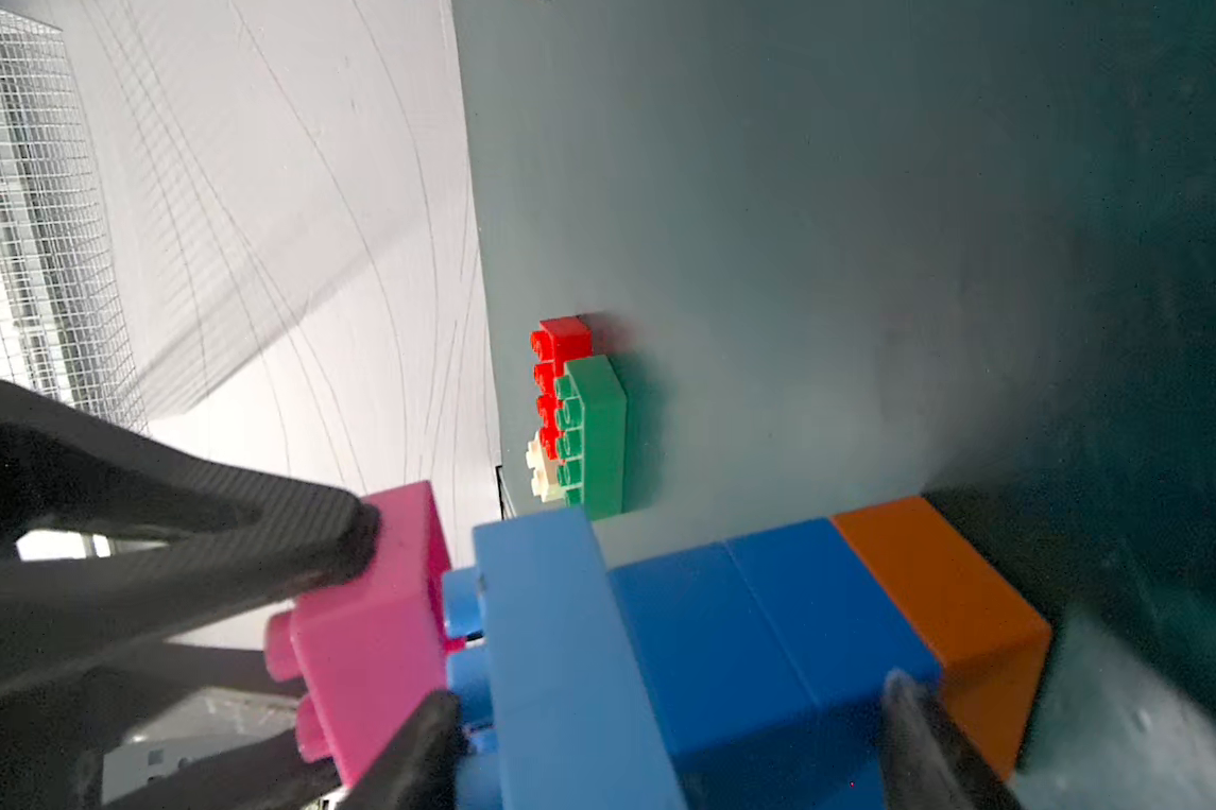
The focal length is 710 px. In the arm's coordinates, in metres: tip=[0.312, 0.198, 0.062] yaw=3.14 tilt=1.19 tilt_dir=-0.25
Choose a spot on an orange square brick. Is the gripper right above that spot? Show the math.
Orange square brick: pixel (947, 584)
Spot straight below the gripper: (976, 636)
Offset right in the picture ≈ 0.003 m
Offset up in the picture ≈ 0.013 m
Picture right, in the arm's axes = (cos(yaw), sin(yaw)) = (cos(3.14), sin(3.14)) = (-1.000, 0.002)
Picture up, in the arm's axes = (-sin(yaw), cos(yaw)) = (-0.002, -1.000)
Move = offset right * picture right + offset up * picture up = 0.003 * (-1.000, 0.002) + 0.013 * (-0.002, -1.000) = (-0.003, -0.013) m
Target = tip + move = (0.312, 0.198) + (-0.003, -0.013) = (0.309, 0.185) m
Distance to move = sqrt((-0.003)^2 + (-0.013)^2) = 0.013 m
Lined up (within 0.02 m)? 0.013 < 0.02, so yes
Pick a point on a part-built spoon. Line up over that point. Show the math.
Part-built spoon: pixel (724, 683)
Spot straight below the gripper: (976, 636)
Offset right in the picture ≈ 0.005 m (as if seen from straight overhead; perspective puts the point's pixel left of the landing spot)
Offset up in the picture ≈ 0.009 m (as if seen from straight overhead; perspective puts the point's pixel below the landing spot)
Picture right, in the arm's axes = (cos(yaw), sin(yaw)) = (cos(3.14), sin(3.14)) = (-1.000, 0.002)
Picture up, in the arm's axes = (-sin(yaw), cos(yaw)) = (-0.002, -1.000)
Move = offset right * picture right + offset up * picture up = 0.005 * (-1.000, 0.002) + 0.009 * (-0.002, -1.000) = (-0.005, -0.009) m
Target = tip + move = (0.312, 0.198) + (-0.005, -0.009) = (0.307, 0.189) m
Distance to move = sqrt((-0.005)^2 + (-0.009)^2) = 0.010 m
Lined up before the move (within 0.02 m)? 0.010 < 0.02, so yes
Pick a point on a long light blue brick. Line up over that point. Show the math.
Long light blue brick: pixel (560, 693)
Spot straight below the gripper: (976, 636)
Offset right in the picture ≈ 0.005 m (as if seen from straight overhead; perspective puts the point's pixel left of the landing spot)
Offset up in the picture ≈ 0.014 m (as if seen from straight overhead; perspective puts the point's pixel below the landing spot)
Picture right, in the arm's axes = (cos(yaw), sin(yaw)) = (cos(3.14), sin(3.14)) = (-1.000, 0.002)
Picture up, in the arm's axes = (-sin(yaw), cos(yaw)) = (-0.002, -1.000)
Move = offset right * picture right + offset up * picture up = 0.005 * (-1.000, 0.002) + 0.014 * (-0.002, -1.000) = (-0.005, -0.014) m
Target = tip + move = (0.312, 0.198) + (-0.005, -0.014) = (0.307, 0.184) m
Distance to move = sqrt((-0.005)^2 + (-0.014)^2) = 0.015 m
Lined up before the move (within 0.02 m)? 0.015 < 0.02, so yes
